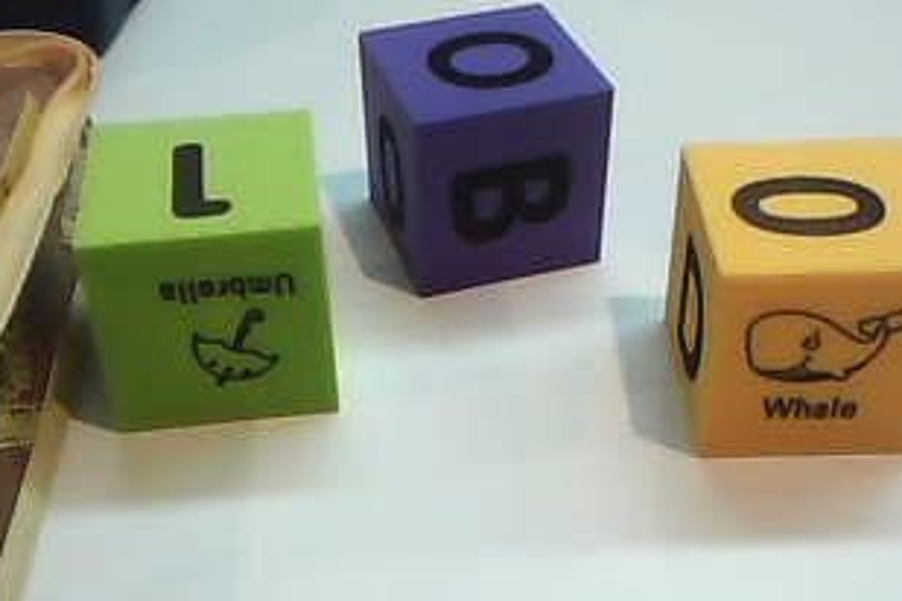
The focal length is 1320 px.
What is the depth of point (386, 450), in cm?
29.3
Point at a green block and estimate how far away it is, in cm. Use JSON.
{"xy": [202, 266], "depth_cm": 27.3}
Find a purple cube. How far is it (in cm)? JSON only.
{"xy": [486, 106], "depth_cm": 31.1}
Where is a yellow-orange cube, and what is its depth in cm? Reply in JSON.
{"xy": [824, 266], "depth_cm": 25.9}
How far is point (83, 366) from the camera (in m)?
0.315
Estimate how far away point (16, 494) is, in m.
0.274
